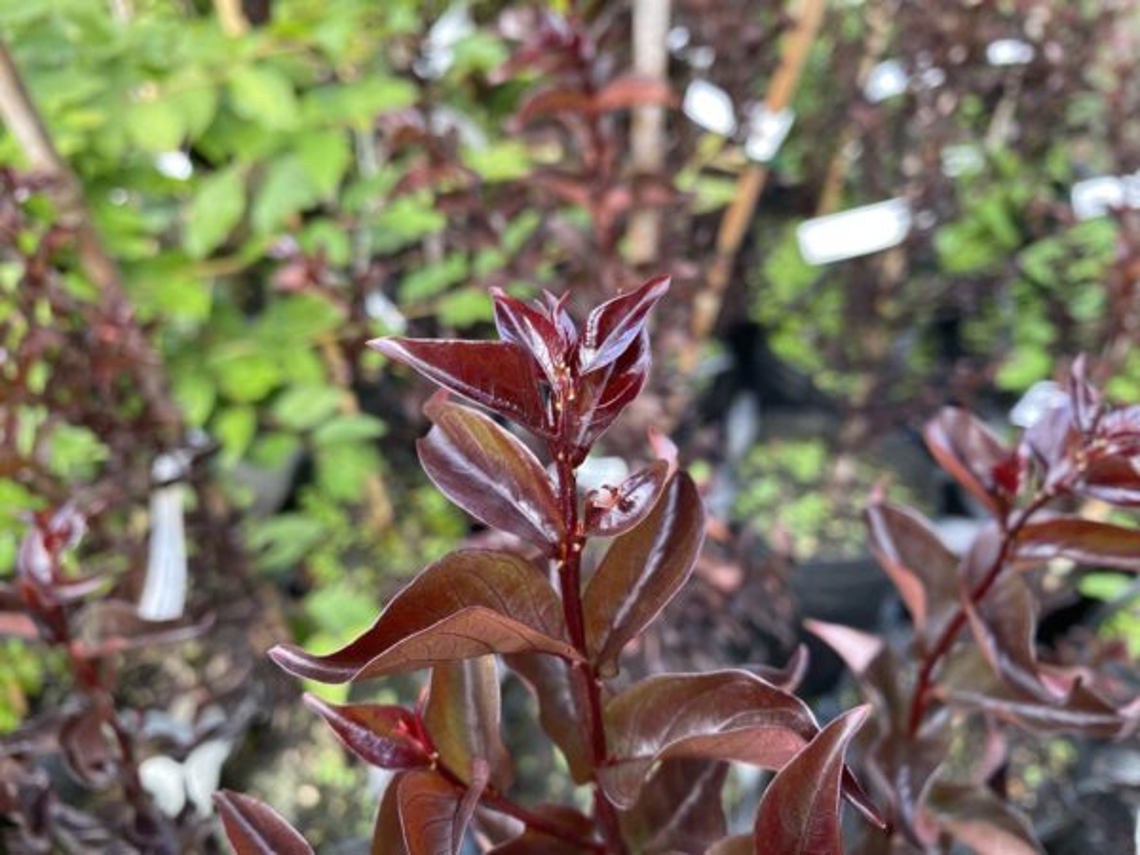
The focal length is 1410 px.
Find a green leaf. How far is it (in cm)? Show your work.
Pixel: (213, 211)
Opposite edges: (190, 255), (236, 168)
Size in the image = sqrt((236 - 190)**2 + (255 - 168)**2) = 98 px
Actual size ~ 6.7 cm
Depth = focal length * actual size / size in the image = 1410 * 6.7 / 98 = 96.4 cm
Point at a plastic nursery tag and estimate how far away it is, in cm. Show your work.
Pixel: (166, 544)
Opposite edges: (162, 620), (173, 453)
Size in the image = sqrt((173 - 162)**2 + (620 - 453)**2) = 167 px
Actual size ~ 9.8 cm
Depth = focal length * actual size / size in the image = 1410 * 9.8 / 167 = 82.7 cm
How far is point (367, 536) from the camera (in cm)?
117.8
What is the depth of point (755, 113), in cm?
97.3
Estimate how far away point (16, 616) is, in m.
0.650
